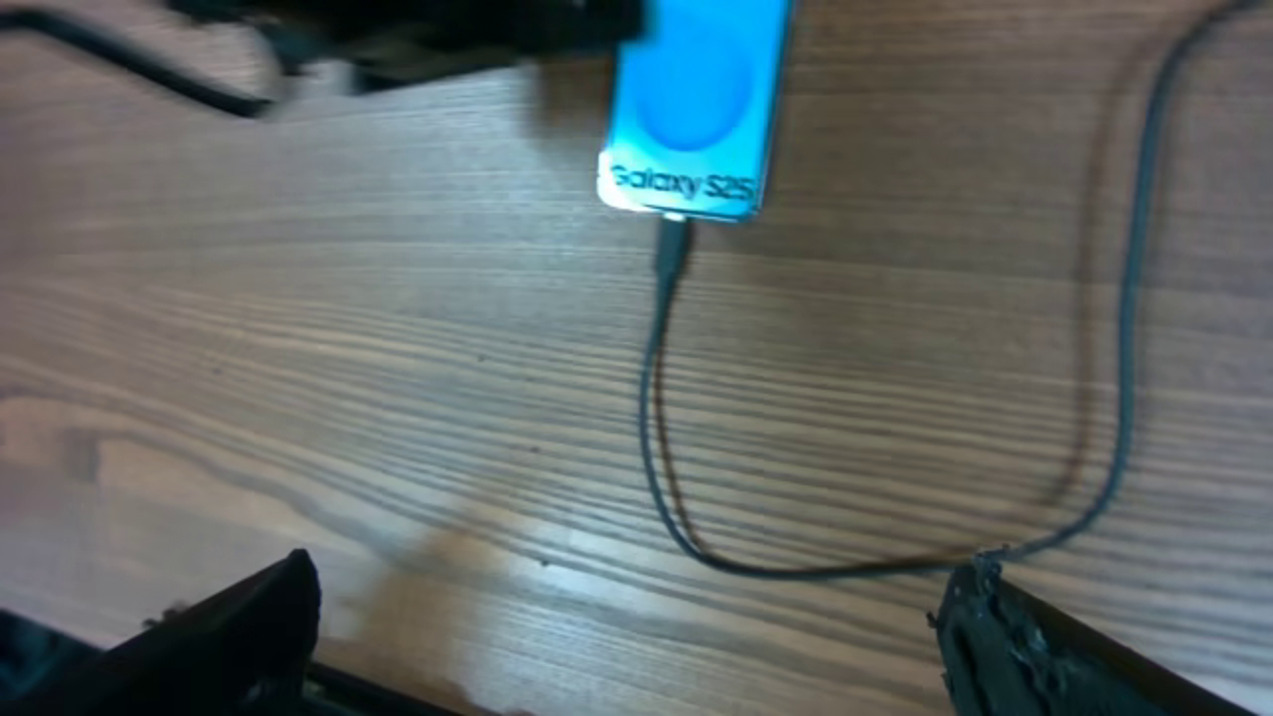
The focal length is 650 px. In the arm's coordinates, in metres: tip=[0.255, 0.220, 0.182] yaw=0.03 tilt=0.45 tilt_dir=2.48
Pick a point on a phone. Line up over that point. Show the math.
Phone: pixel (683, 166)
Going straight down, the gripper lands at: (791, 376)
Error right in the image ~ -0.046 m
Error up in the image ~ 0.088 m
Image right, in the arm's axes = (cos(yaw), sin(yaw)) = (cos(0.03), sin(0.03)) = (1.000, 0.030)
Image up, in the arm's axes = (-sin(yaw), cos(yaw)) = (-0.030, 1.000)
Move = error right * image right + error up * image up = -0.046 * (1.000, 0.030) + 0.088 * (-0.030, 1.000) = (-0.049, 0.087) m
Target = tip + move = (0.255, 0.220) + (-0.049, 0.087) = (0.206, 0.307) m
Distance to move = sqrt((-0.049)**2 + 0.087**2) = 0.100 m
Lined up to begin with (within 0.02 m)? 0.100 >= 0.02, so no
